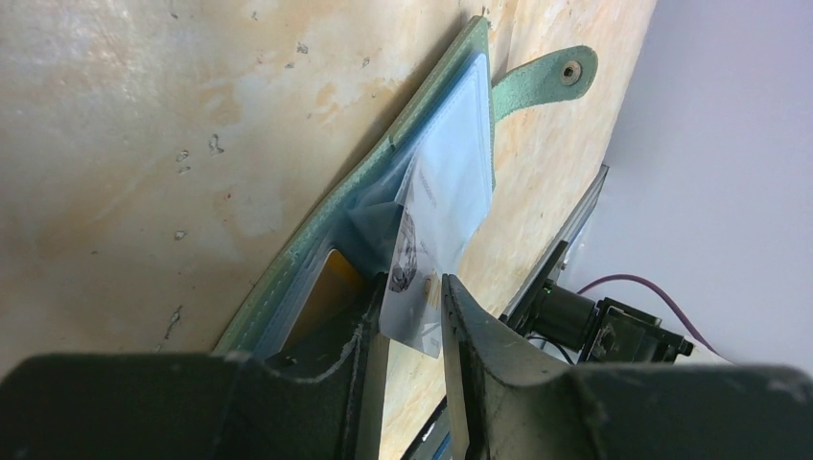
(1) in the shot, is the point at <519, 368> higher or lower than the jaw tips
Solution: lower
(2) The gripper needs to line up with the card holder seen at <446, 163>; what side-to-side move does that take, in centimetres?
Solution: right 1.2
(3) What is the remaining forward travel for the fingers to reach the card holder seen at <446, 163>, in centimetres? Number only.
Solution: 3.1
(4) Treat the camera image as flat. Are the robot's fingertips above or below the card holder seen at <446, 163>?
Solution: below
